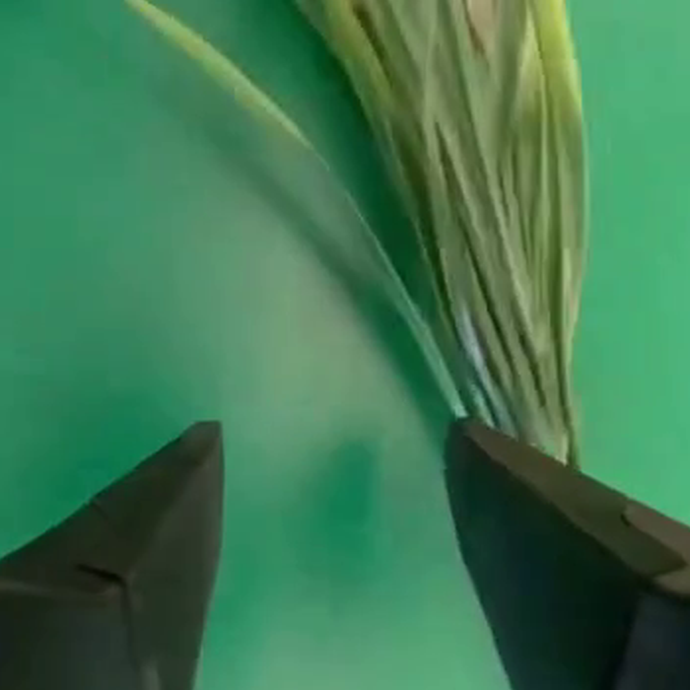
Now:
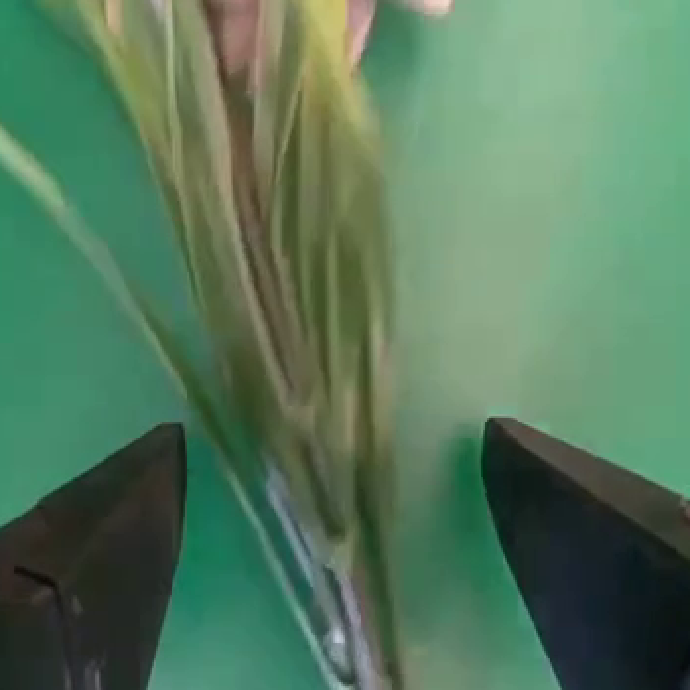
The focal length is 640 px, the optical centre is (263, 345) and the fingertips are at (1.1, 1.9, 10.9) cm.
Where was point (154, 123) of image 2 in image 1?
[376, 82]
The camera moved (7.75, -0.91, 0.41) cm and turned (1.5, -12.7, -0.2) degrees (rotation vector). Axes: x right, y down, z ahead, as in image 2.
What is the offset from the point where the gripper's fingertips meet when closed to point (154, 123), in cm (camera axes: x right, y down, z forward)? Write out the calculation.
Match in image 1: (376, 82)
Lens distortion: small
Without the rotation = (376, 82) rotated by (-1.5, 12.7, 0.2) degrees = (530, 85)
Parallax in x = 530 - 154 = 376 px
Pixels from centre = 530 - 263 = 267 px
Depth = (focal length × move right - pixels from centre × move ahead) / parallax = (640 × 7.75 - 267 × 0.41) / 376 = (4960 - 109.47) / 376 = 4850.53 / 376 = 12.9 cm
Right of the camera = (x - centre x) × depth / focal length = (154 - 263) × 12.9 / 640 = -2.2 cm
Down from the camera = (y - centre y) × depth / focal length = (123 - 345) × 12.9 / 640 = -4.5 cm
Offset = (right, down, depth) - fingertips = (-2.2, -4.5, 12.9) - (1.1, 1.9, 10.9) = (-3.3, -6.4, 2.0) cm
Would closing now pinch that exact spot? no
